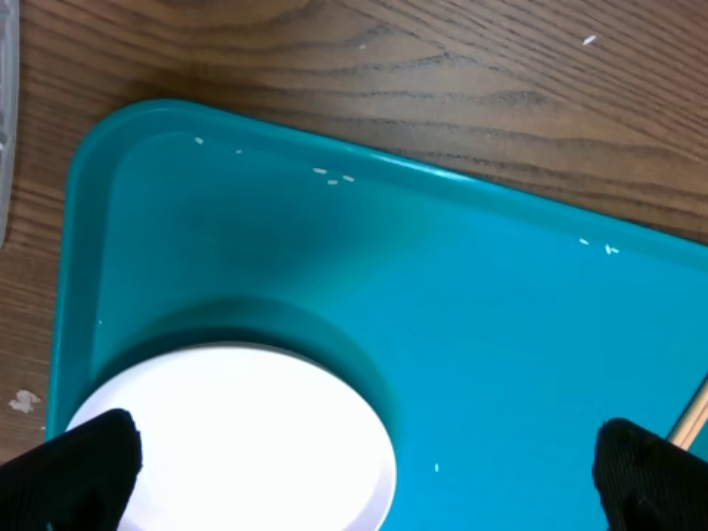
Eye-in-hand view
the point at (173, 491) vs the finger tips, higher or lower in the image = lower
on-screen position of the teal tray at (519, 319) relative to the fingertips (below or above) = above
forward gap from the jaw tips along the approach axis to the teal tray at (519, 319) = 164 mm
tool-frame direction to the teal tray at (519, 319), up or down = down
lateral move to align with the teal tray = right: 87 mm
